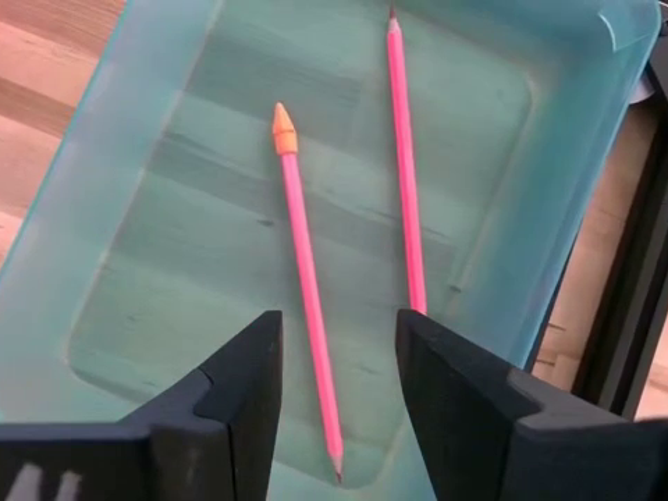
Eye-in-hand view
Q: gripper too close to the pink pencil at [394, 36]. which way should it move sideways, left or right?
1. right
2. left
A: 2.
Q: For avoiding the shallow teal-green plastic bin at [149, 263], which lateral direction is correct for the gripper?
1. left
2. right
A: 2.
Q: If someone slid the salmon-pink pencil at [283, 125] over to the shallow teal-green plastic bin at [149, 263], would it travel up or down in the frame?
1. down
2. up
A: 1.
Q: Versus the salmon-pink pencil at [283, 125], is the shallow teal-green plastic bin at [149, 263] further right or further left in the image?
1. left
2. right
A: 1.
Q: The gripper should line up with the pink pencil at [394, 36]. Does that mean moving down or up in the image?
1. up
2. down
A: 1.
